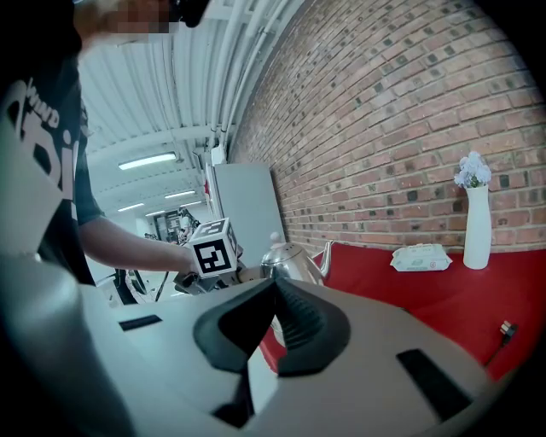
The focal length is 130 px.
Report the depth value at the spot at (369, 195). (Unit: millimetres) About 519 millimetres
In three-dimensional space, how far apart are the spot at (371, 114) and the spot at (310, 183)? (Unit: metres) About 0.53 metres
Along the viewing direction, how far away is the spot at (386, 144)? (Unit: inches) About 15 inches
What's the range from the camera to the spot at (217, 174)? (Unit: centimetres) About 96 centimetres
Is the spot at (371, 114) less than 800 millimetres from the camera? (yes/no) Yes
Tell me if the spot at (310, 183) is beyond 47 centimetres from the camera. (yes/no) Yes
